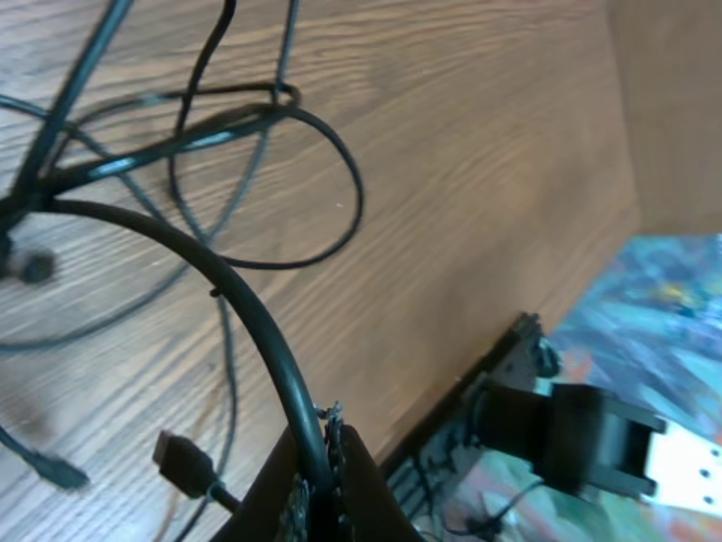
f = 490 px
Roughly how far is point (x=554, y=413) from point (x=80, y=285) in the actual scene? No need to be exact. Don't use digits.
fourteen inches

I need the depth offset of point (x=554, y=319) relative to point (x=306, y=309), please. No need to be exact. Don't use digits.
eleven inches

Compare the depth of point (x=112, y=506) and point (x=563, y=468). Which is farther?
point (x=563, y=468)

